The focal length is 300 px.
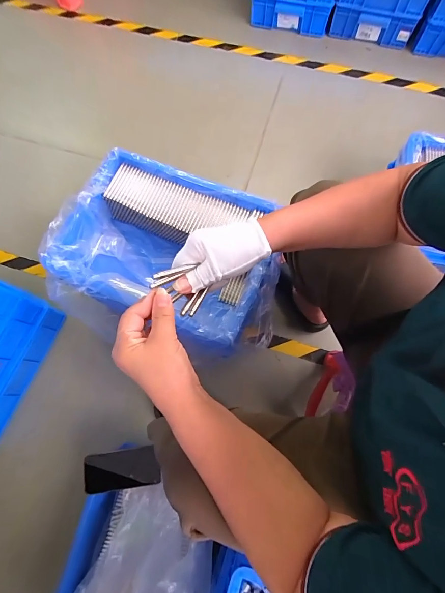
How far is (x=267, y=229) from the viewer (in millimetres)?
341

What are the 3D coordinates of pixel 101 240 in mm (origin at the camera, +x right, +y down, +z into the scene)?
(-283, -131, 710)

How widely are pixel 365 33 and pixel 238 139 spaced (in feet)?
1.88

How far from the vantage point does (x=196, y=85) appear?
1199 millimetres

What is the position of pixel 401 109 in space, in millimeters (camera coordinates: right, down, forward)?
(628, -657, 1066)

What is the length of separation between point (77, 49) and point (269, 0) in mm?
737

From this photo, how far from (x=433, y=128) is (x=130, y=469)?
146.3cm

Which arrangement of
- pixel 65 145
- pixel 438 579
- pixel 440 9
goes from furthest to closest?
pixel 65 145 → pixel 440 9 → pixel 438 579

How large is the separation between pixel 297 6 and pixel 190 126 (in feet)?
1.81

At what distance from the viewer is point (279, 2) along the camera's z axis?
1.07m

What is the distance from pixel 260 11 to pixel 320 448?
4.715 ft

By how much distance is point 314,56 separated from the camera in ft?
3.82

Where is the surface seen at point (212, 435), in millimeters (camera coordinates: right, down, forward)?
(-10, 133, 292)

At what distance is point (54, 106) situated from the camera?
4.137ft

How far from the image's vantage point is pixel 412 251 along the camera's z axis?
0.42m

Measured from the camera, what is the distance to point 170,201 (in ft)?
2.16

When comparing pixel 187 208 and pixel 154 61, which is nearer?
pixel 187 208

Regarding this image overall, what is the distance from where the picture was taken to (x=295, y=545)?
0.864 feet

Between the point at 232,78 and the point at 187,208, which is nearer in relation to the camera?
the point at 187,208

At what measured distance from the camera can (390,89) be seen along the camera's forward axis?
106.7 centimetres

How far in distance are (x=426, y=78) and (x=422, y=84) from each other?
206 mm

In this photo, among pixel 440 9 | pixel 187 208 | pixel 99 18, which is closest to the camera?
pixel 187 208

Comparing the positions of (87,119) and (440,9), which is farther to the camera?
(87,119)
